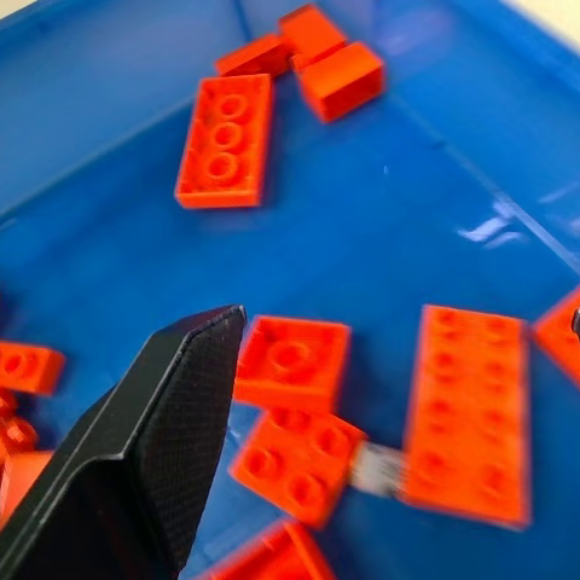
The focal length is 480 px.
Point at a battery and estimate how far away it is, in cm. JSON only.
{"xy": [377, 469], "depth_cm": 14.0}
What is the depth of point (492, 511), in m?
0.124
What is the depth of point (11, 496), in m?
0.141
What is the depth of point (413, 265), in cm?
17.1
